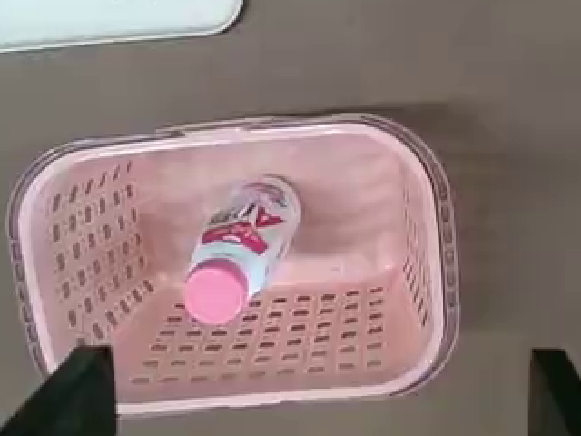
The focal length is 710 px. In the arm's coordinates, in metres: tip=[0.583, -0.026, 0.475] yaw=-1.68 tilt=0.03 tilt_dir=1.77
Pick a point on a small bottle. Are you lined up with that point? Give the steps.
Small bottle: pixel (246, 237)
Going straight down, the gripper lands at: (377, 115)
Error right in the image ~ -0.087 m
Error up in the image ~ -0.068 m
Image right, in the arm's axes = (cos(yaw), sin(yaw)) = (cos(-1.68), sin(-1.68)) = (-0.109, -0.994)
Image up, in the arm's axes = (-sin(yaw), cos(yaw)) = (0.994, -0.109)
Move = error right * image right + error up * image up = -0.087 * (-0.109, -0.994) + (-0.068) * (0.994, -0.109) = (-0.058, 0.094) m
Goal = tip + move = (0.583, -0.026) + (-0.058, 0.094) = (0.525, 0.068) m
Distance to move = sqrt((-0.058)**2 + 0.094**2) = 0.110 m
Lined up (within 0.02 m)? 0.110 >= 0.02, so no
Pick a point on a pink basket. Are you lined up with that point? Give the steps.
Pink basket: pixel (354, 315)
Going straight down, the gripper lands at: (377, 115)
Error right in the image ~ -0.017 m
Error up in the image ~ -0.161 m
Image right, in the arm's axes = (cos(yaw), sin(yaw)) = (cos(-1.68), sin(-1.68)) = (-0.109, -0.994)
Image up, in the arm's axes = (-sin(yaw), cos(yaw)) = (0.994, -0.109)
Move = error right * image right + error up * image up = -0.017 * (-0.109, -0.994) + (-0.161) * (0.994, -0.109) = (-0.158, 0.034) m
Goal = tip + move = (0.583, -0.026) + (-0.158, 0.034) = (0.425, 0.008) m
Distance to move = sqrt((-0.158)**2 + 0.034**2) = 0.162 m
Lined up (within 0.02 m)? 0.162 >= 0.02, so no
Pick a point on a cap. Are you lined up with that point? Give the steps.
Cap: pixel (218, 284)
Going straight down, the gripper lands at: (377, 115)
Error right in the image ~ -0.095 m
Error up in the image ~ -0.084 m
Image right, in the arm's axes = (cos(yaw), sin(yaw)) = (cos(-1.68), sin(-1.68)) = (-0.109, -0.994)
Image up, in the arm's axes = (-sin(yaw), cos(yaw)) = (0.994, -0.109)
Move = error right * image right + error up * image up = -0.095 * (-0.109, -0.994) + (-0.084) * (0.994, -0.109) = (-0.073, 0.104) m
Goal = tip + move = (0.583, -0.026) + (-0.073, 0.104) = (0.510, 0.078) m
Distance to move = sqrt((-0.073)**2 + 0.104**2) = 0.127 m
Lined up (within 0.02 m)? 0.127 >= 0.02, so no
